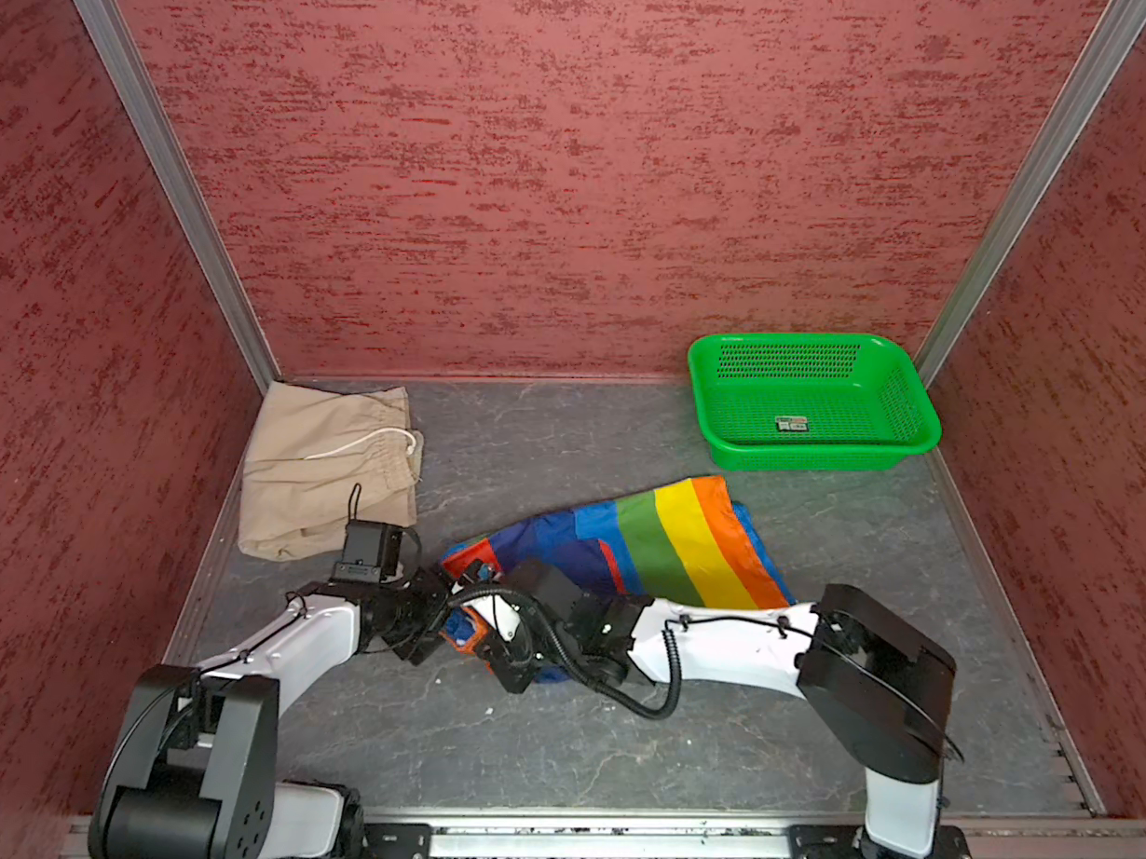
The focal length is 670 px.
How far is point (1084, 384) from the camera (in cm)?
88.3
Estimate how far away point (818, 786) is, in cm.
81.1
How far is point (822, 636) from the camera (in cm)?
51.6
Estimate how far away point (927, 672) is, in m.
0.508
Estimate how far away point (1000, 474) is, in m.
1.045
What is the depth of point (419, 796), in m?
0.797
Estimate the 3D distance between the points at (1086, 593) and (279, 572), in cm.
109.7
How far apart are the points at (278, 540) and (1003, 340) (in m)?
1.148
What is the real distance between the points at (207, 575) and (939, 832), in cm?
100.3
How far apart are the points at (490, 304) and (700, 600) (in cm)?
58.5
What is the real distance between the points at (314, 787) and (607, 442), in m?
0.692
